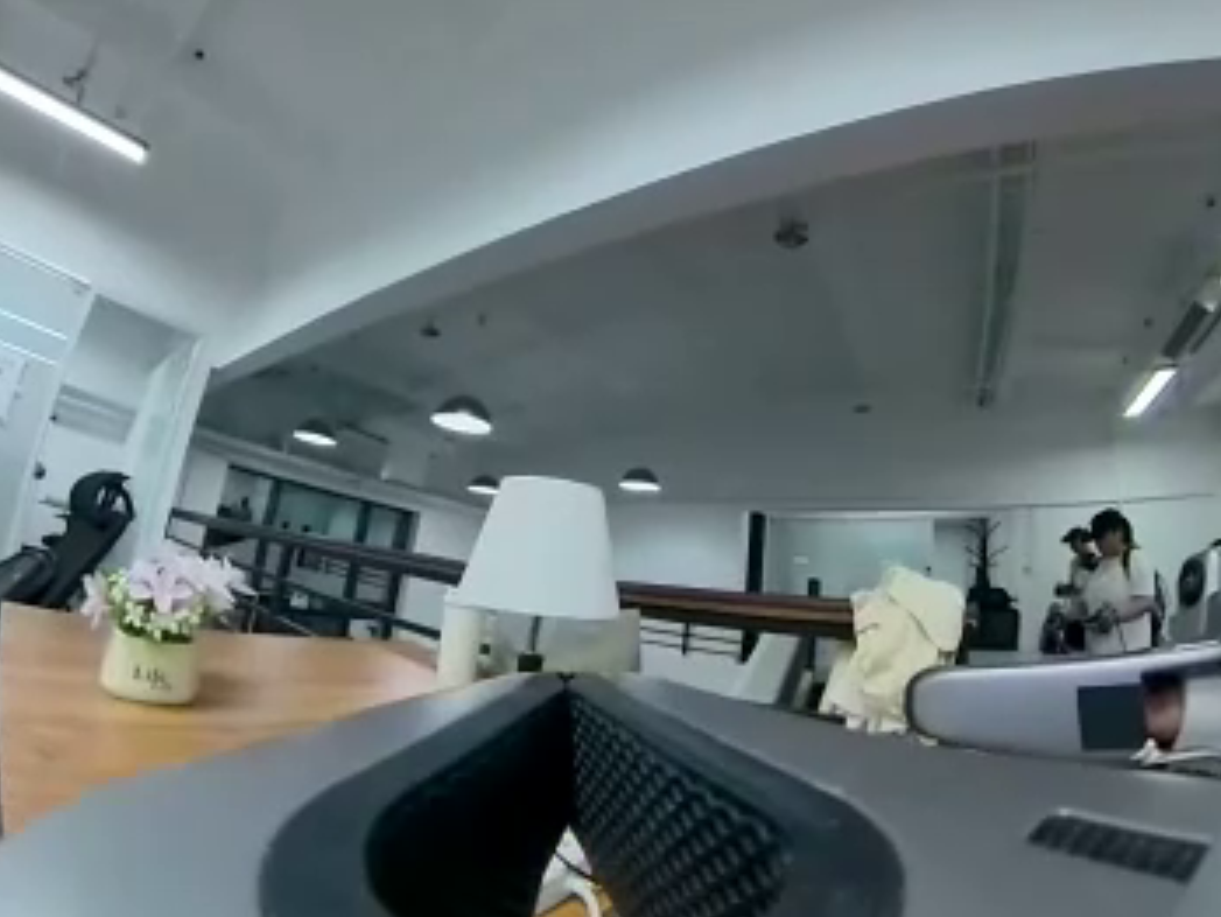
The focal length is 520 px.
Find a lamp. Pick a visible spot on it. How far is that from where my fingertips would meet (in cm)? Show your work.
Where the fingertips would meet: at (609, 657), depth ~ 11.0 cm
Lamp: at (540, 558), depth ~ 60.8 cm
Forward = object depth - fingertip depth = 60.8 - 11.0 = 49.8 cm
Right of the fingertips ~ -4.7 cm
Down from the fingertips ~ 11.6 cm
Straight-line distance = sqrt(forward**2 + right**2 + down**2) = sqrt(49.8**2 + (-4.7)**2 + 11.6**2) = 51.3 cm
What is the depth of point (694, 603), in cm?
107.8
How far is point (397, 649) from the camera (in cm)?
116.1
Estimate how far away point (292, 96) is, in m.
3.013
